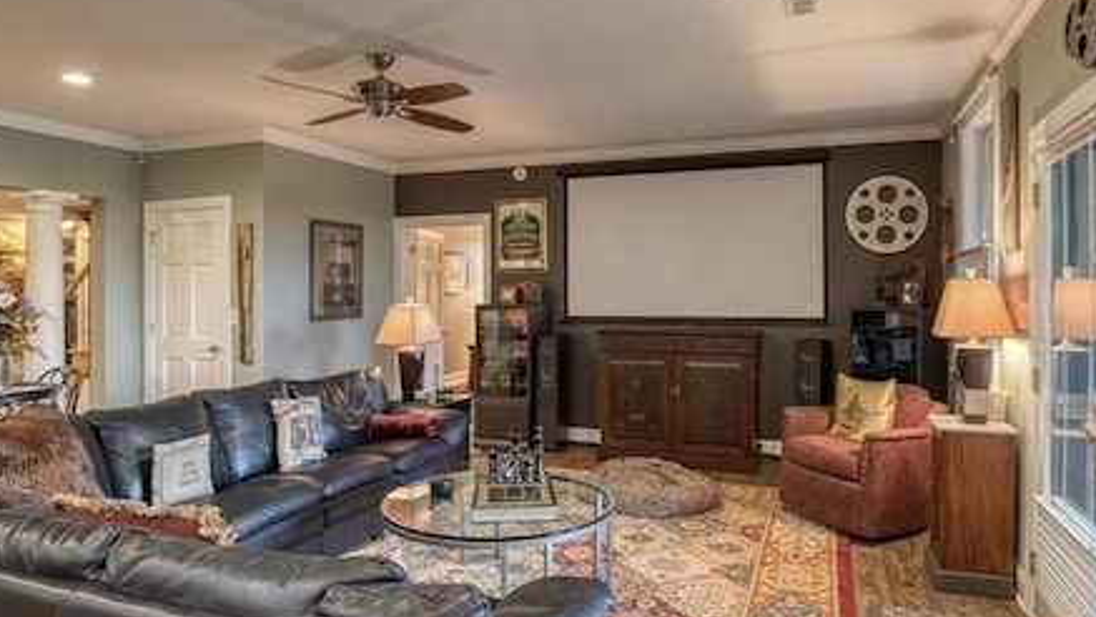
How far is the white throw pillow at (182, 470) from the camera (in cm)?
326.0
